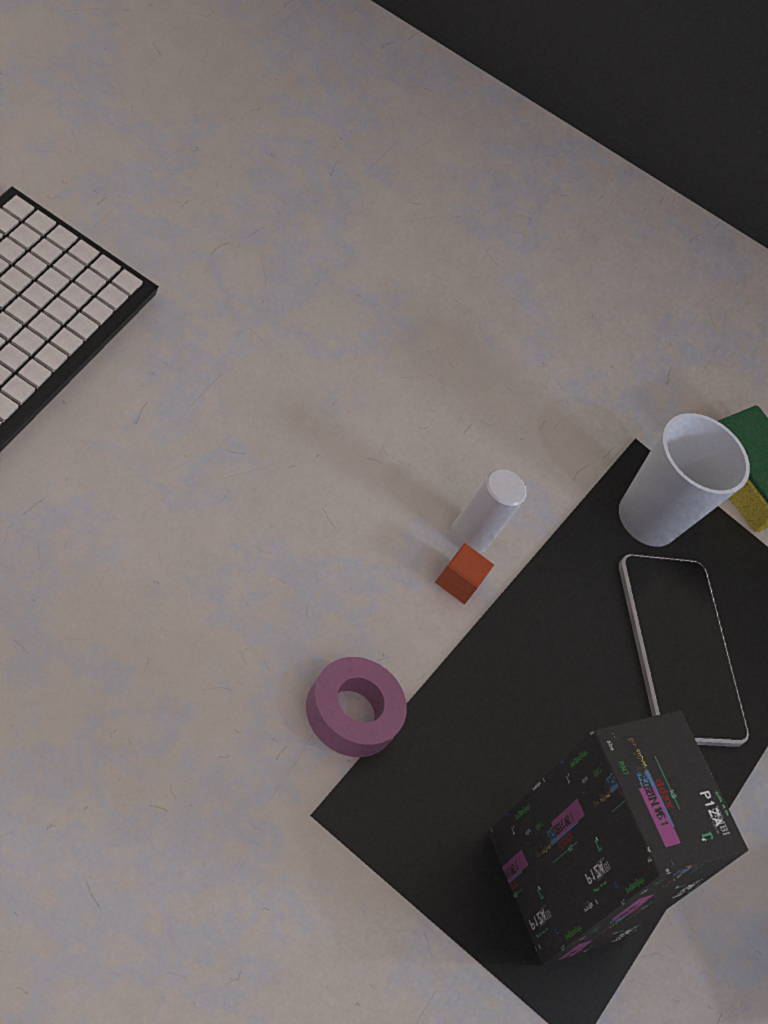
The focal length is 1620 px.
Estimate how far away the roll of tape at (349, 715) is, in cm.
109.1
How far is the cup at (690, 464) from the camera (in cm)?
120.3
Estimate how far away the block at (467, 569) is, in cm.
112.4
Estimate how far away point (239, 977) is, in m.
0.930
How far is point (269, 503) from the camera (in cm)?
112.2
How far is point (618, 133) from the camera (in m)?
1.462
